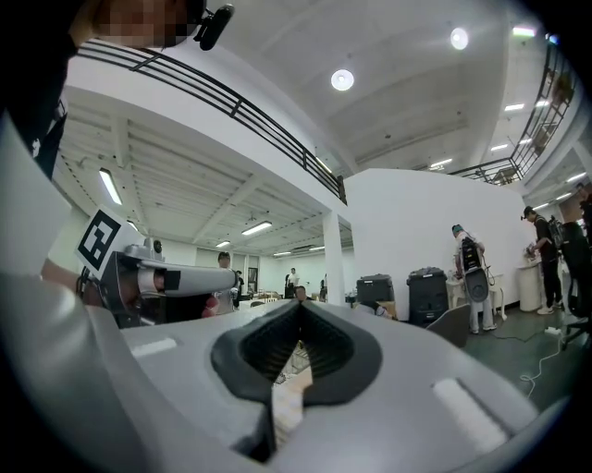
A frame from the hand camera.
[request] Is the gap between the camera and pixel (366, 163) smaller than 1000 centimetres?
1) Yes 2) No
[reply] 1) Yes
[request] I need to know which is nearer the camera, pixel (177, 177) or pixel (305, 129).
1) pixel (305, 129) 2) pixel (177, 177)
[reply] 2) pixel (177, 177)
[request] what is distance between pixel (294, 229) and pixel (305, 129)
1) 294 centimetres 2) 182 centimetres
[reply] 1) 294 centimetres
[request] What's the range from the camera to pixel (318, 200)?
1) 149 centimetres 2) 227 centimetres
[reply] 2) 227 centimetres
[request] Is pixel (294, 229) further away from the camera than pixel (386, 290)?
1) No 2) Yes
[reply] 2) Yes
[request] What's the camera depth reading for pixel (375, 244)?
1) 272 centimetres 2) 175 centimetres
[reply] 1) 272 centimetres
